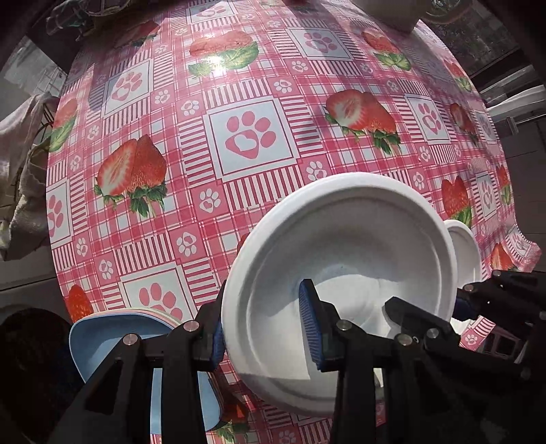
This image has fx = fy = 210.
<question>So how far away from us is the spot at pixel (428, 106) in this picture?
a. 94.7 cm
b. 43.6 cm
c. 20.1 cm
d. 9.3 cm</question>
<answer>c.</answer>
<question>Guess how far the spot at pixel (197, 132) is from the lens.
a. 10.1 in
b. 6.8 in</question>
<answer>b.</answer>
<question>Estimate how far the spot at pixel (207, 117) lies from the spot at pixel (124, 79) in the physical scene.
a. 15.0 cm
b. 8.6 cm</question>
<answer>a.</answer>
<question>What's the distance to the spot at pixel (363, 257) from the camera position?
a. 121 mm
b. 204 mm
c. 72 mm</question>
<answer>a.</answer>
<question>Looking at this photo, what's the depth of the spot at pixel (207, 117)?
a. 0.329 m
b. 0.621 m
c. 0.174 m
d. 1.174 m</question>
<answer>c.</answer>
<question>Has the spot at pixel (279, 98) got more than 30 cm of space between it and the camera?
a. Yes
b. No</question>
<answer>b.</answer>
